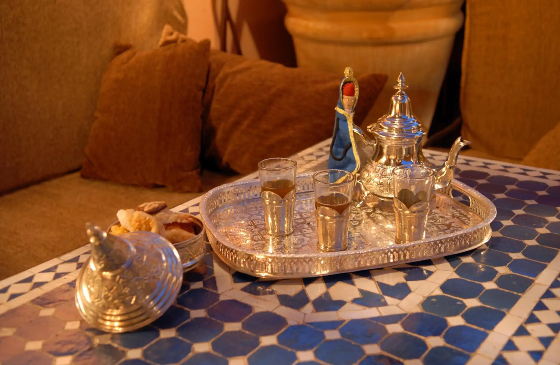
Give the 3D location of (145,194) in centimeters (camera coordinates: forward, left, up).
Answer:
(176, 42, -4)

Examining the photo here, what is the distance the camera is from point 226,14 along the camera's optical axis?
2.68 metres

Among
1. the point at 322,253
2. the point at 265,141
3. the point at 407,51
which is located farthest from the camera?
the point at 407,51

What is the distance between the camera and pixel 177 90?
1768mm

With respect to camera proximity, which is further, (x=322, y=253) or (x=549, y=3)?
(x=549, y=3)

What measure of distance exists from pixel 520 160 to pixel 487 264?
1.62 meters

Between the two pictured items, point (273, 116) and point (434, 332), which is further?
point (273, 116)

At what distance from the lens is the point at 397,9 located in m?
2.11

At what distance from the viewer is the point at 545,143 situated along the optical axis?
6.08 feet

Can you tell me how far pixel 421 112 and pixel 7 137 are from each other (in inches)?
62.8

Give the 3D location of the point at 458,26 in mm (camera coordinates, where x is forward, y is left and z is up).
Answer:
(2301, -731, 636)

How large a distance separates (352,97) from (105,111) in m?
1.03

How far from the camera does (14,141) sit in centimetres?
173

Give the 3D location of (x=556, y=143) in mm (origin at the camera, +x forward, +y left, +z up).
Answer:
(1808, -886, 125)

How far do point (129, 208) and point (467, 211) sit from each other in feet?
3.39

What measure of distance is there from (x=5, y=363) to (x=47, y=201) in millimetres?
1120

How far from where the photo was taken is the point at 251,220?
40.6 inches

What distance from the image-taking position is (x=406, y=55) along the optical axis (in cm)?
221

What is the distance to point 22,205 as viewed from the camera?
1700mm

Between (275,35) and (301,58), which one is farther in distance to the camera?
(275,35)

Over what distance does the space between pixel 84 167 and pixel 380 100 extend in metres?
1.18

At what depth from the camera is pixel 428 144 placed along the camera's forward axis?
2730 mm

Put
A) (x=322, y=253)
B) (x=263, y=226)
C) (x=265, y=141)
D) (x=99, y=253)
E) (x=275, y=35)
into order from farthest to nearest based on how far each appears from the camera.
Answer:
(x=275, y=35), (x=265, y=141), (x=263, y=226), (x=322, y=253), (x=99, y=253)
